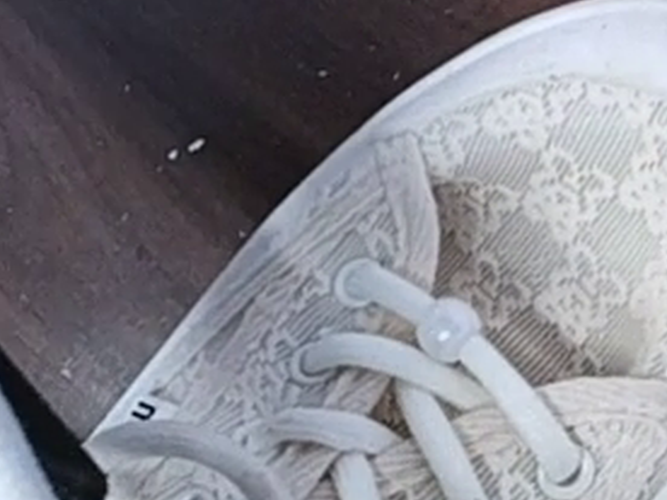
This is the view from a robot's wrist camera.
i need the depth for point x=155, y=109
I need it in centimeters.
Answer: Around 22.1 cm.
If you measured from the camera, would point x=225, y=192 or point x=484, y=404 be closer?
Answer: Point x=484, y=404.
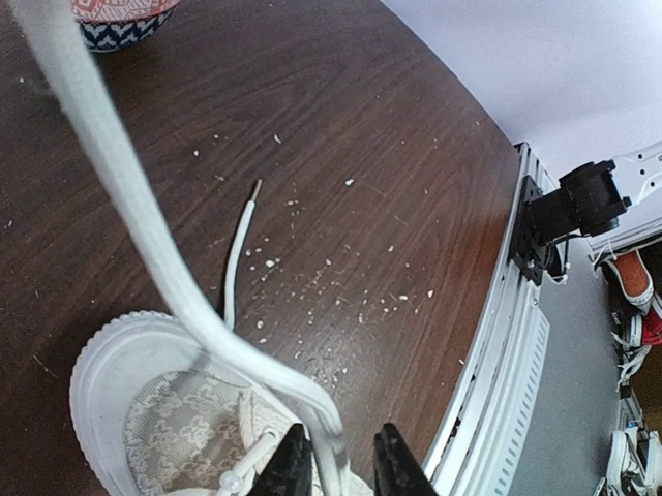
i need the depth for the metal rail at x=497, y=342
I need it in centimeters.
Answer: Around 32.4 cm.
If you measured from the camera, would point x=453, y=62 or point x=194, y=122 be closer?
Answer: Point x=194, y=122.
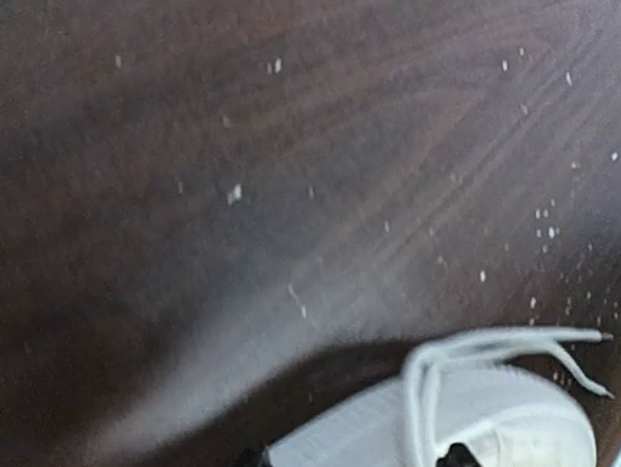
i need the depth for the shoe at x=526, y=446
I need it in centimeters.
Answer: Around 14.6 cm.
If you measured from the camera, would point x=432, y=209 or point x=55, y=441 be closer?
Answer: Point x=55, y=441.
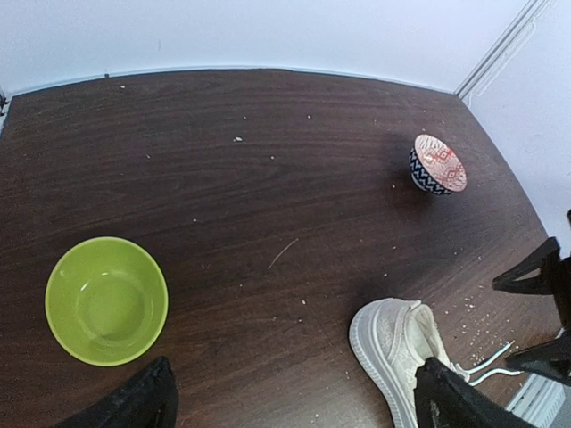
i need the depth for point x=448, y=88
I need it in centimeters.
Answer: Around 77.8 cm.
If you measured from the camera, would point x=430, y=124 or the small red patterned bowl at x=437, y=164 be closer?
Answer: The small red patterned bowl at x=437, y=164.
